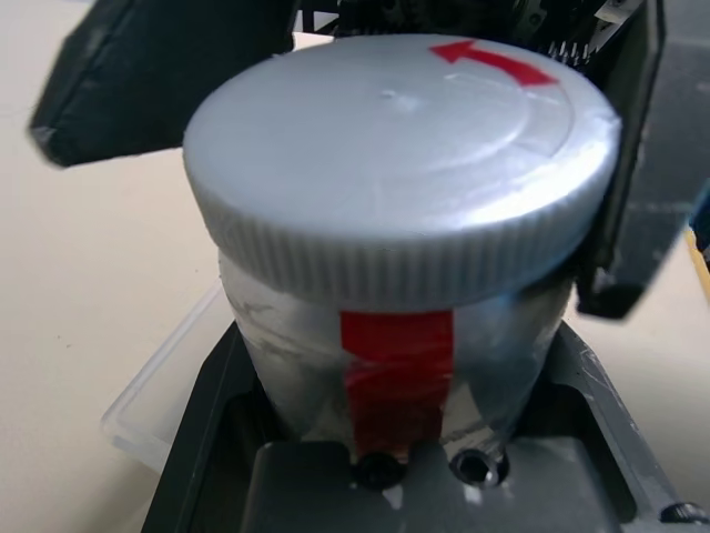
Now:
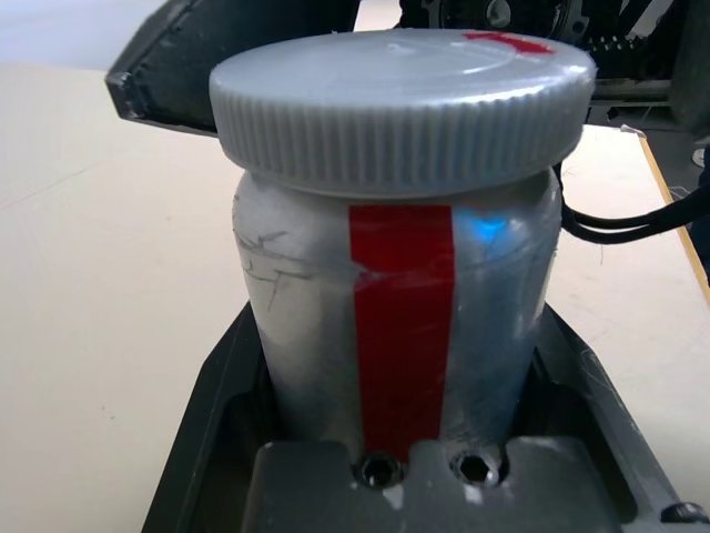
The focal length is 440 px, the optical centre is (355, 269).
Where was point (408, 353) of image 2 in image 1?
moved
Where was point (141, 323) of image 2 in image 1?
[110, 257]
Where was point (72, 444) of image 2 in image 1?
[36, 377]
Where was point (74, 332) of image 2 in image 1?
[38, 264]
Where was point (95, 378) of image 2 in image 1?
[61, 311]
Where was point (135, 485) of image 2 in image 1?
[104, 418]
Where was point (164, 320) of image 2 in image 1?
[135, 254]
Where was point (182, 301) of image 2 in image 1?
[155, 235]
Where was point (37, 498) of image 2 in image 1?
out of view
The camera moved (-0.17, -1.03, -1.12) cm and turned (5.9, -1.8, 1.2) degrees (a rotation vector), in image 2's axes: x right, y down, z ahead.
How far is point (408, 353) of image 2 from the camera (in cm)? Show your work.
Match in image 1: it moved, so can't triangulate
Depth by eye ≈ 7.1 cm
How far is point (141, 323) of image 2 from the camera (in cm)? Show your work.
Match in image 1: (110, 257)
Lens distortion: small
Without the rotation = (110, 257) rotated by (-5.9, 1.8, -1.2) degrees = (127, 307)
Parallax in y = 307 - 323 = -16 px
Pixels from centre = 307 - 269 = 38 px
Depth = (focal length × move down - pixels from centre × move ahead) / parallax = (440 × (-1.03) - 38 × (-1.12)) / (-16) = (-453.2 - (-42.56)) / (-16) = -410.64 / (-16) = 25.7 cm
